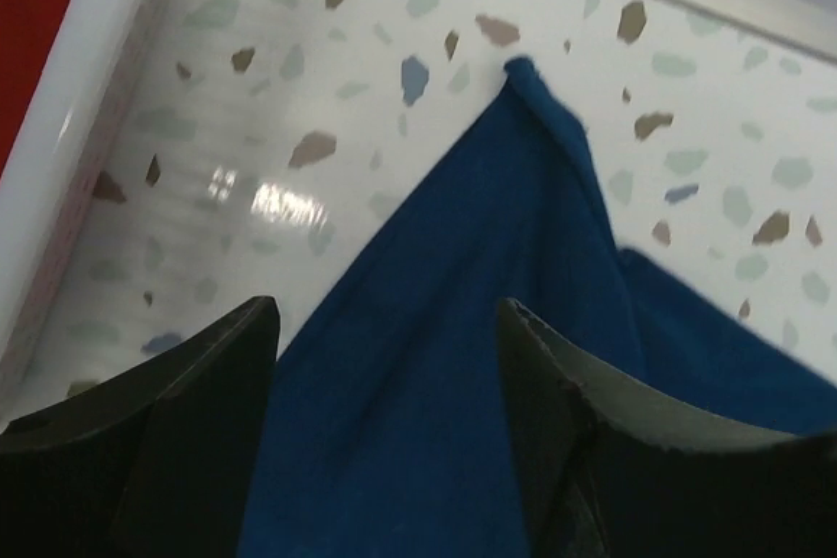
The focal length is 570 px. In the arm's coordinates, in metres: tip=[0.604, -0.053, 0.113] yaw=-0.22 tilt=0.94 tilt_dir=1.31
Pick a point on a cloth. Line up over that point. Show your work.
Cloth: pixel (385, 456)
Spot straight below the gripper: (380, 294)
Offset right in the picture ≈ 0.003 m
Offset up in the picture ≈ -0.068 m
Picture right, in the arm's axes = (cos(yaw), sin(yaw)) = (cos(-0.22), sin(-0.22)) = (0.976, -0.218)
Picture up, in the arm's axes = (-sin(yaw), cos(yaw)) = (0.218, 0.976)
Move = offset right × picture right + offset up × picture up = 0.003 × (0.976, -0.218) + (-0.068) × (0.218, 0.976) = (-0.012, -0.067) m
New position = tip + move = (0.604, -0.053) + (-0.012, -0.067) = (0.592, -0.120) m
Distance to move = √((-0.012)² + (-0.067)²) = 0.068 m
Already lined up (within 0.02 m)? 0.068 ≥ 0.02, so no
